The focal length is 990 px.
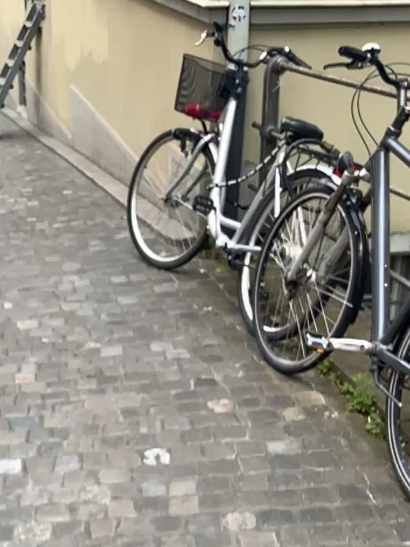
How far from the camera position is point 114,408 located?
3398mm

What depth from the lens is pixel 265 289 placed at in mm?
4407

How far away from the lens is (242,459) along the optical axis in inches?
119

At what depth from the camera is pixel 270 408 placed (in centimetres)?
340

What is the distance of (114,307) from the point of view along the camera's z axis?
4467mm

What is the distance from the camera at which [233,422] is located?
10.8 feet

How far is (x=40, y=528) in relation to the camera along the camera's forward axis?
263 cm

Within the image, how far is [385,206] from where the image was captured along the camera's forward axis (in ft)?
10.5

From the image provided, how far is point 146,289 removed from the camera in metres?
4.71
